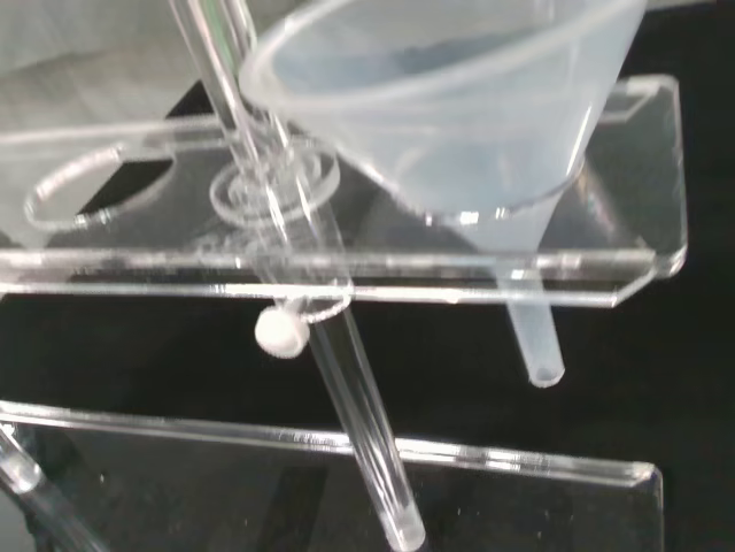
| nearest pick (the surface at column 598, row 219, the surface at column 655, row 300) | The surface at column 598, row 219. |
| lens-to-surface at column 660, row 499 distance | 11.3 in. |
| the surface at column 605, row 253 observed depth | 5.4 in. |
